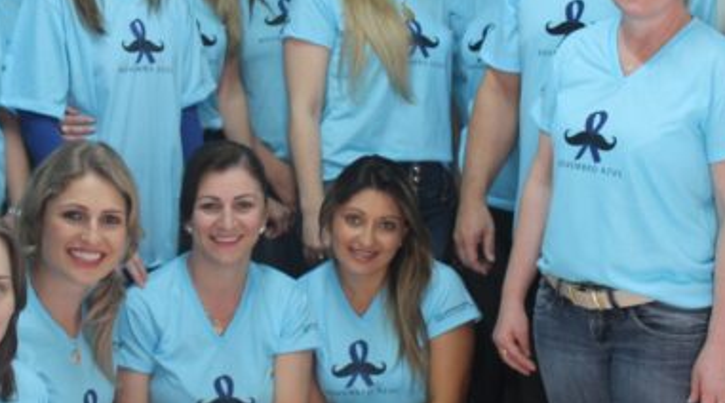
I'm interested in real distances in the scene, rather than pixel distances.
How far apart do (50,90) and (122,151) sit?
0.60 feet

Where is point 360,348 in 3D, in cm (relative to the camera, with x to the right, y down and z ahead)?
(0, 28, 307)

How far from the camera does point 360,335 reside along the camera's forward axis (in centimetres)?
307

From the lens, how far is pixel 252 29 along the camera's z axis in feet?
11.0

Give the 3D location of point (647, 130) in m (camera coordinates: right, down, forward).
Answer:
(0.43, -0.11, 2.46)

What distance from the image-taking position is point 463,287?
124 inches

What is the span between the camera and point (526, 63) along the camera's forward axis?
2971 millimetres

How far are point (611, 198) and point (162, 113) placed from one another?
3.26 feet

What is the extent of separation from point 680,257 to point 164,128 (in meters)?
1.09

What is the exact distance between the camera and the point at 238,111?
339 centimetres

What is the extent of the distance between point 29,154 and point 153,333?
47 centimetres

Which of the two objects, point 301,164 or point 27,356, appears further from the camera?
point 301,164

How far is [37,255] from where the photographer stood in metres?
2.67

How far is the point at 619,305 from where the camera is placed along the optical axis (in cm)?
253

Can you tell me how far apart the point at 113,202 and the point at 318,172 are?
67cm

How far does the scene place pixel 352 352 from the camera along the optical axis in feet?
10.1

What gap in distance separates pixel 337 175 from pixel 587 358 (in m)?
0.83

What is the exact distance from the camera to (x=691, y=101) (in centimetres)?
245

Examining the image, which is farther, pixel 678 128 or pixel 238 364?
pixel 238 364

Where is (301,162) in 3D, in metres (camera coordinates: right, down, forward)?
(-0.12, -0.08, 3.22)

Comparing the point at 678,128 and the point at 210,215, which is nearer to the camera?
the point at 678,128
